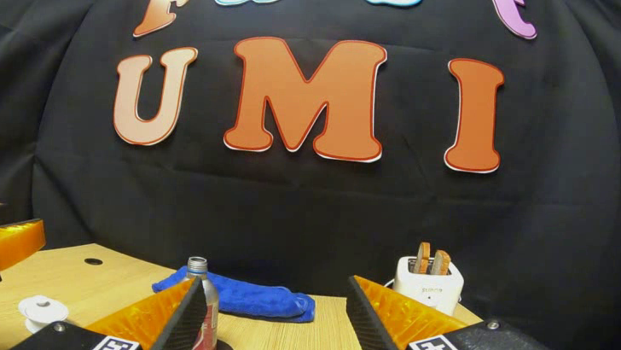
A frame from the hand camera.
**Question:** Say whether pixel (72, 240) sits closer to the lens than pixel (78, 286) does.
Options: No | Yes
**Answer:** No

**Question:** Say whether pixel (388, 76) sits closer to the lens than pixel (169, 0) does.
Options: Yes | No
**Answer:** Yes

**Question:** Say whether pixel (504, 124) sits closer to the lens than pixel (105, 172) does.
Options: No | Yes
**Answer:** Yes

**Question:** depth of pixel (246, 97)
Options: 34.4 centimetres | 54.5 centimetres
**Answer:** 54.5 centimetres

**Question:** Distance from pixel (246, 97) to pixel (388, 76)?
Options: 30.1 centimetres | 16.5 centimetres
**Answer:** 30.1 centimetres

